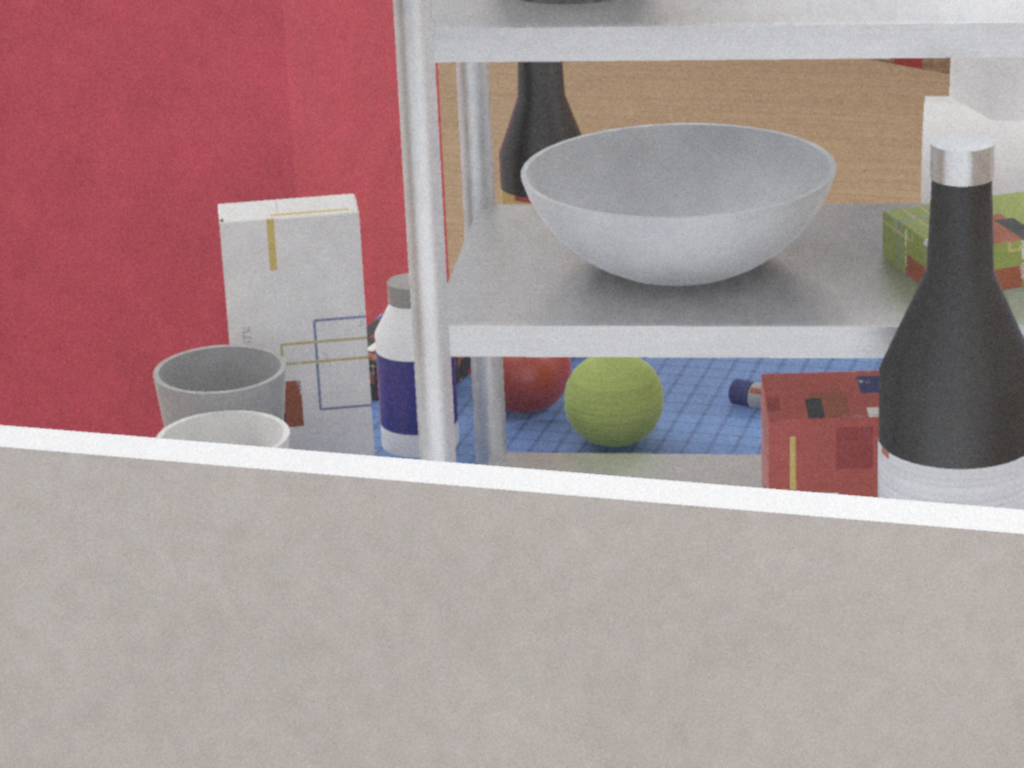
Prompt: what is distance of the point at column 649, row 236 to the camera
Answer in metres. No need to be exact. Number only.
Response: 1.4

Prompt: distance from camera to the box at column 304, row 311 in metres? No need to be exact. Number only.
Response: 1.7

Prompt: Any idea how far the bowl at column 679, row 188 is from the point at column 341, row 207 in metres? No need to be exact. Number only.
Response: 0.2

